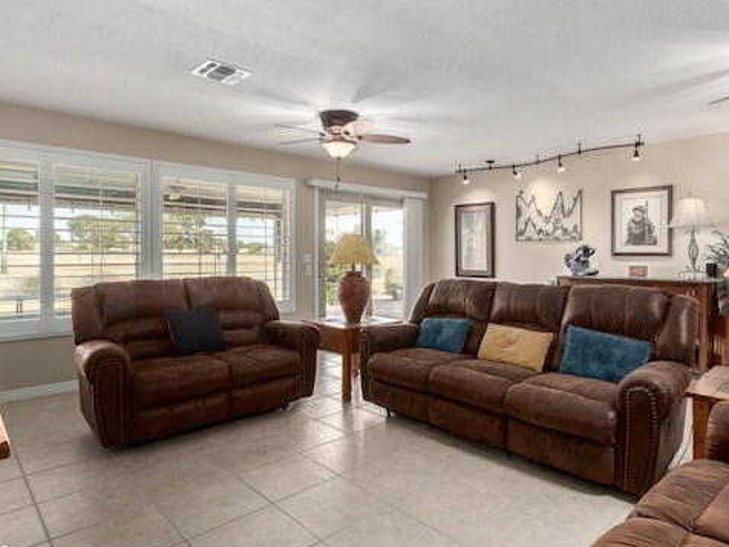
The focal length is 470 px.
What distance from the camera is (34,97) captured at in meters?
3.89

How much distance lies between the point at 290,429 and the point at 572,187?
14.8ft

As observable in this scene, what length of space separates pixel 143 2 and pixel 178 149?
279 cm

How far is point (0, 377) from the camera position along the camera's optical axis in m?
4.16

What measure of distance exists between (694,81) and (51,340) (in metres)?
5.59

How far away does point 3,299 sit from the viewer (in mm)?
4090

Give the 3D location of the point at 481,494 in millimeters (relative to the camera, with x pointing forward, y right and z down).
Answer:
(2536, 627, 1168)

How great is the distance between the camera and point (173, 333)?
12.4 ft

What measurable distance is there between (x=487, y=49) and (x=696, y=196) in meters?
3.47

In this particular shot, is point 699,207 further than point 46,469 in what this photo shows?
Yes

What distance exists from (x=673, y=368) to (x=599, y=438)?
62cm

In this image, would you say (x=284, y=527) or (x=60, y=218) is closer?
(x=284, y=527)

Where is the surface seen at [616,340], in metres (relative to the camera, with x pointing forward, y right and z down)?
(2.93, 1.59, 0.42)

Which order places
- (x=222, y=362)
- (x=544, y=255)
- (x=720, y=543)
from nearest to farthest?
(x=720, y=543) < (x=222, y=362) < (x=544, y=255)

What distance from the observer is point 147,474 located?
112 inches

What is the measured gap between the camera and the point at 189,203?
16.7 feet

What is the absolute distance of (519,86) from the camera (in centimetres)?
342

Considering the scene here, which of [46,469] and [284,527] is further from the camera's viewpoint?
[46,469]

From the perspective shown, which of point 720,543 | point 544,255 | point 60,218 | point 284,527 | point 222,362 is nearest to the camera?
point 720,543

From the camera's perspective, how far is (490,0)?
7.39 feet

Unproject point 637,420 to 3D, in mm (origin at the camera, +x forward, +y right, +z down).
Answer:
(2326, 1368, 732)

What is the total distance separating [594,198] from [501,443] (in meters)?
3.89

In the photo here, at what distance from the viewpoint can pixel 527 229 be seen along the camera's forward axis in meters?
6.38
